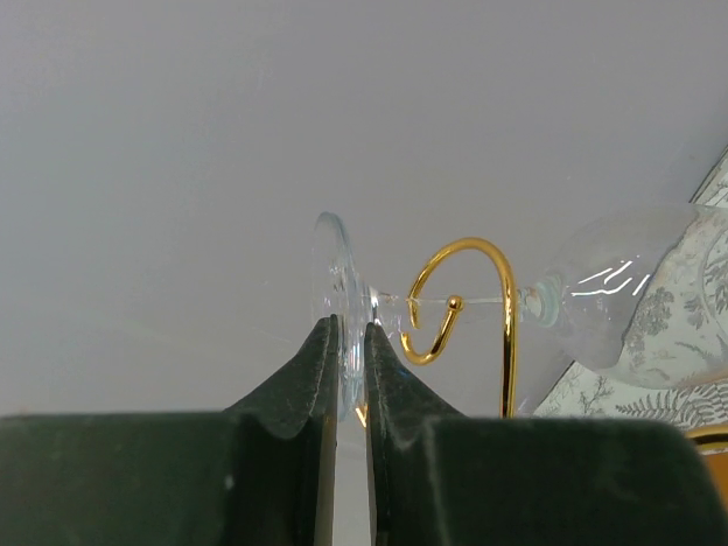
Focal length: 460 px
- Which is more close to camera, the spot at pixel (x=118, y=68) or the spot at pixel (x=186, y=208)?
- the spot at pixel (x=118, y=68)
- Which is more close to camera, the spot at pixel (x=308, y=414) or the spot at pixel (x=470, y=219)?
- the spot at pixel (x=308, y=414)
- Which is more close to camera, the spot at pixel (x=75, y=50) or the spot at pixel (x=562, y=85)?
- the spot at pixel (x=75, y=50)
